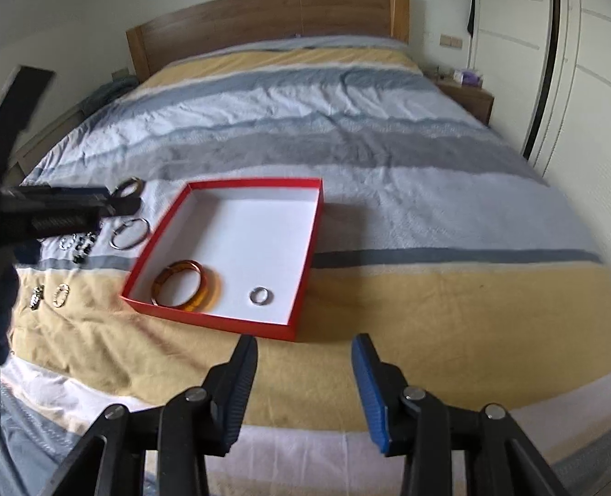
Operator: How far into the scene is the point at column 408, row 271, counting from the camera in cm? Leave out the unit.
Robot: 30
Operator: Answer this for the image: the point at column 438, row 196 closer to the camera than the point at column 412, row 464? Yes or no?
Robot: no
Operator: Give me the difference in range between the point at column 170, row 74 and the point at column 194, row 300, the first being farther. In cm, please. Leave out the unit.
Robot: 93
